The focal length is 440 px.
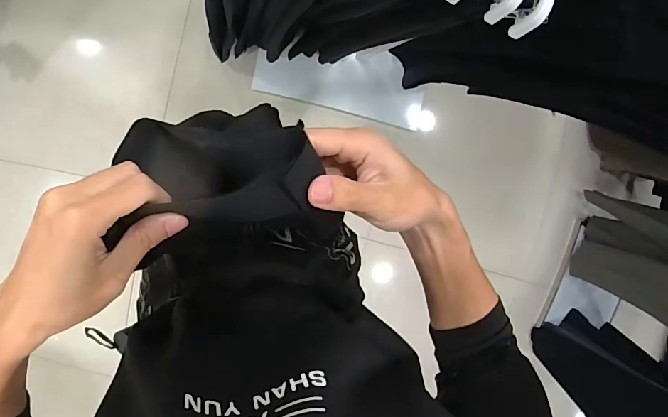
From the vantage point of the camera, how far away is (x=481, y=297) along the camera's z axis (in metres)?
0.408

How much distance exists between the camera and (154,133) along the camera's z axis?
336 mm

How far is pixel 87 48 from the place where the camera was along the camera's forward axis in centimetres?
125.4

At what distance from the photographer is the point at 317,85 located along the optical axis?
4.721ft

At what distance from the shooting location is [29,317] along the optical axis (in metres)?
0.211

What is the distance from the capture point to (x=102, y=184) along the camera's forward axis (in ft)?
0.774

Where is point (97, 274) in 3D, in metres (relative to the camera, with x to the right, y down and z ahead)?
(-0.139, 0.038, 0.229)

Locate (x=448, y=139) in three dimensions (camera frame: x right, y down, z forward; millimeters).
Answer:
(452, -264, 1632)

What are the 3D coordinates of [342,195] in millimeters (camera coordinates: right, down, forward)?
(6, -8, 278)

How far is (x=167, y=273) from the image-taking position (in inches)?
19.25

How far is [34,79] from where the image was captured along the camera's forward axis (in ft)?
4.078

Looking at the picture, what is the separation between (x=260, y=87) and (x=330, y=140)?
118.0 centimetres

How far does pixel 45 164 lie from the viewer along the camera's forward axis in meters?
1.313
